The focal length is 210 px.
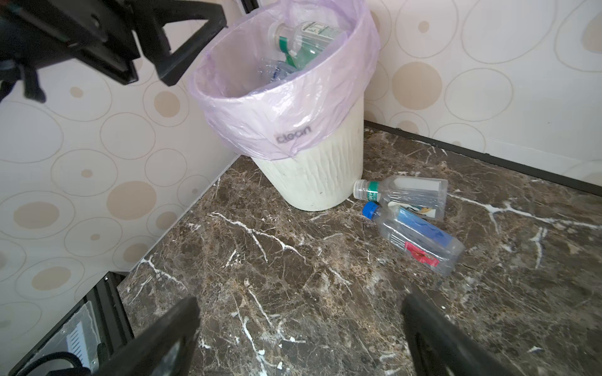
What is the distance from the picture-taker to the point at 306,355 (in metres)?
0.343

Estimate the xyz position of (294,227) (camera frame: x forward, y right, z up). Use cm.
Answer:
(47.4, -1.4, -8.8)

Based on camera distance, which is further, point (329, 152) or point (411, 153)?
point (411, 153)

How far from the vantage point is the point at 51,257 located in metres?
0.472

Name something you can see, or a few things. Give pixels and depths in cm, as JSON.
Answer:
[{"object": "marble table", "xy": [293, 276], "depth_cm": 41.6}, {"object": "blue-capped bottle", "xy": [417, 237], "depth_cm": 33.9}, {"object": "bin", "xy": [313, 175], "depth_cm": 36.6}, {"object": "green-labelled bottle", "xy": [402, 193], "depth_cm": 38.5}]

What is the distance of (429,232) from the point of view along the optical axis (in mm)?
338

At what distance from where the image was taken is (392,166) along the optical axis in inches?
19.01

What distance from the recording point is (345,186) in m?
0.432

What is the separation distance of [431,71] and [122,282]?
854 mm

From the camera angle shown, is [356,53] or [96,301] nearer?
[356,53]

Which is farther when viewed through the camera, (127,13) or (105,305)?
(105,305)

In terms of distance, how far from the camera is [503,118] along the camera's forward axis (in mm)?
396

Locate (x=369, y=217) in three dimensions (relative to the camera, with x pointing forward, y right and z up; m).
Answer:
(0.402, 0.132, -0.058)

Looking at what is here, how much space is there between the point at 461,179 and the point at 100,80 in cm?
75.0

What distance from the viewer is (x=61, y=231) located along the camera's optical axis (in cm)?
46.8

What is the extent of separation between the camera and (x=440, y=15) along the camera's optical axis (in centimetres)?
35.0

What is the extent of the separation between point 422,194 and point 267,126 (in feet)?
0.948

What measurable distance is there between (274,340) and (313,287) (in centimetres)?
10.5
